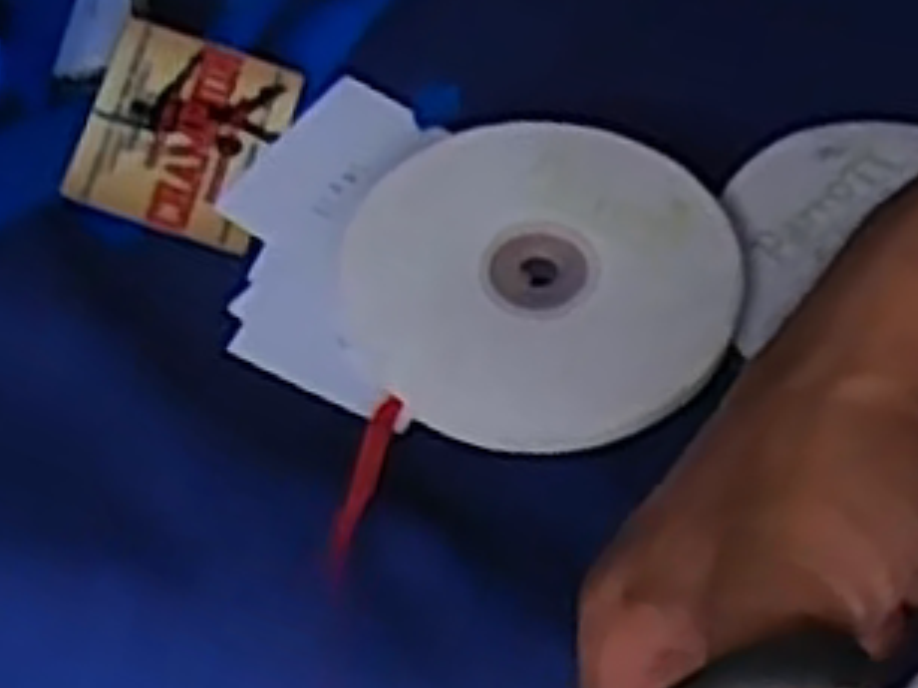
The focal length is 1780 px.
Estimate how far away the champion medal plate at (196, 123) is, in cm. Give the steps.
Opposite edges: (219, 44), (152, 233)
True span ≈ 5.9 cm
Apparent span = √((219 - 152)² + (233 - 44)²) = 201 px
Depth = focal length × true span / apparent span = 1780 × 5.9 / 201 = 52.2 cm
